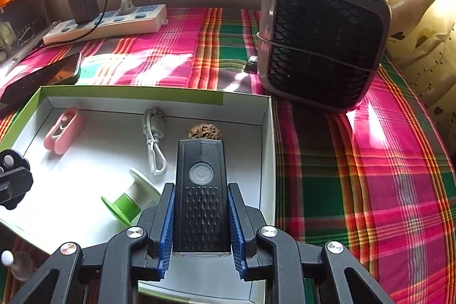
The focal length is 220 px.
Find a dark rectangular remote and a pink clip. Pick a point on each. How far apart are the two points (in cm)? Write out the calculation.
Dark rectangular remote: at (201, 228), depth ~ 9.6 cm
Pink clip: at (59, 138), depth ~ 17.5 cm
Offset across the image ~ 13.5 cm
Depth offset = 17.5 - 9.6 = 7.9 cm
Straight-line distance = sqrt(offset across the image**2 + depth offset**2) = sqrt(13.5**2 + 7.9**2) = 15.6 cm
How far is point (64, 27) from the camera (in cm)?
34.1
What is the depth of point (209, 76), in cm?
24.2
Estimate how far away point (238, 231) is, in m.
0.080
